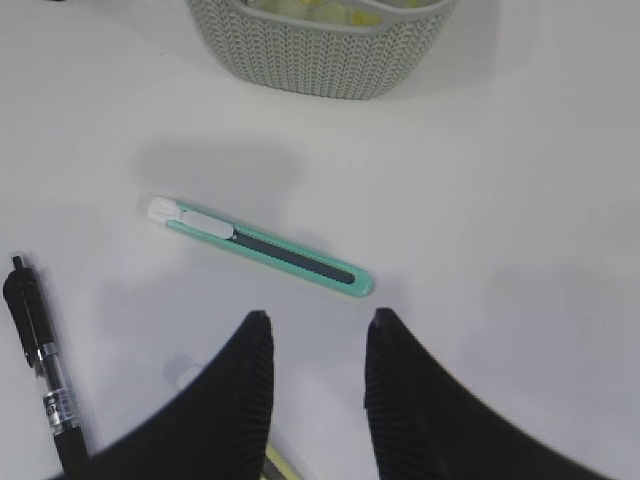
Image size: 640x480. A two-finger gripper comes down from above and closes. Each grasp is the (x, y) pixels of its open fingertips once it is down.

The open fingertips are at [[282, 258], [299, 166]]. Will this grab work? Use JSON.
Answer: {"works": false, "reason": "finger_hits_object"}

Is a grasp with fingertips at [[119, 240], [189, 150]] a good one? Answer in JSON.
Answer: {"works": false, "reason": "slips"}

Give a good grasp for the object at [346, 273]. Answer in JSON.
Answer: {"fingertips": [[247, 280], [274, 218]]}

